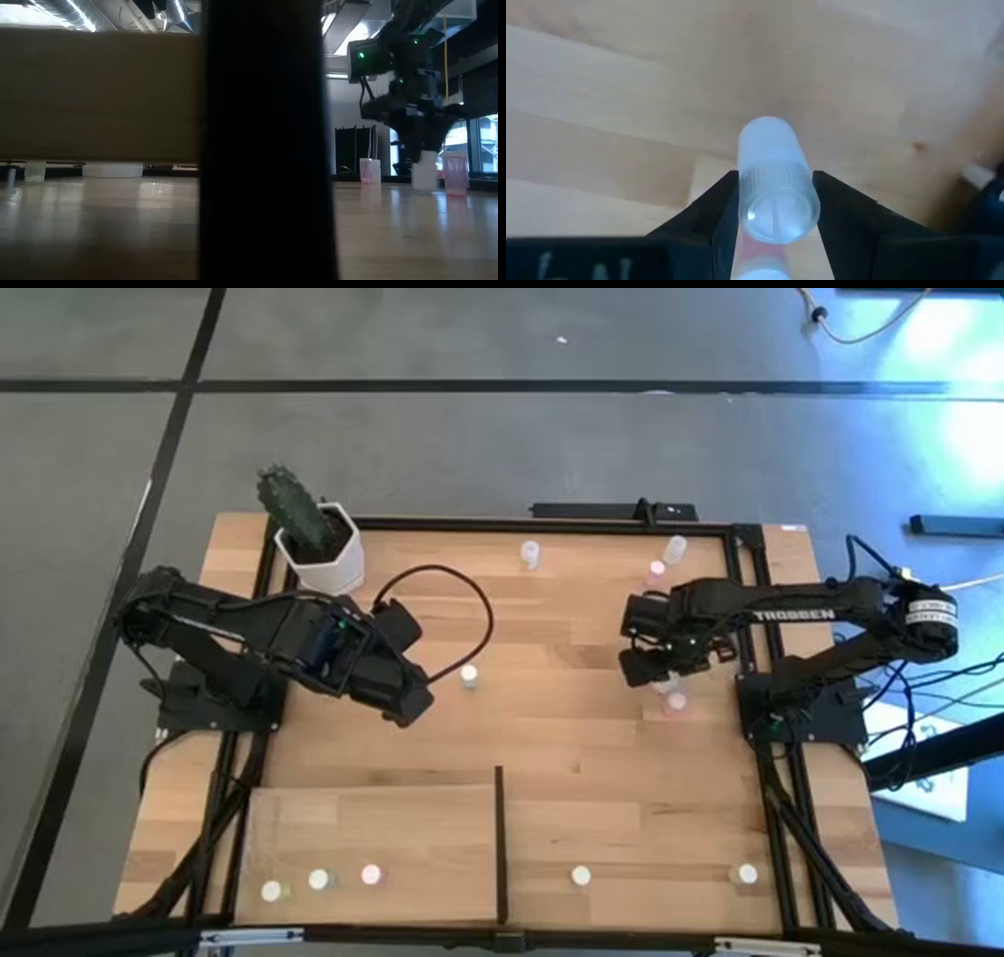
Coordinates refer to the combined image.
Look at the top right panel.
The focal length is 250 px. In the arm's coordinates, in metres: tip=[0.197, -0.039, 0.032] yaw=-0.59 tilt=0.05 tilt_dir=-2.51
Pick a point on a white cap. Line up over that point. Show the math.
White cap: pixel (773, 206)
Spot straight below the gripper: (777, 180)
Gap right in the image: about -0.003 m
Gap up in the image: about 0.003 m
Image right, in the arm's axes = (cos(yaw), sin(yaw)) = (cos(-0.59), sin(-0.59)) = (0.831, -0.556)
Image up, in the arm's axes = (-sin(yaw), cos(yaw)) = (0.556, 0.831)
Move = gap right * image right + gap up * image up = -0.003 * (0.831, -0.556) + 0.003 * (0.556, 0.831) = (-0.001, 0.004) m
New position = tip + move = (0.197, -0.039) + (-0.001, 0.004) = (0.196, -0.035) m
Length of the move = sqrt((-0.001)^2 + 0.004^2) = 0.004 m
Lined up to begin with (within 0.02 m)? 0.004 < 0.02, so yes
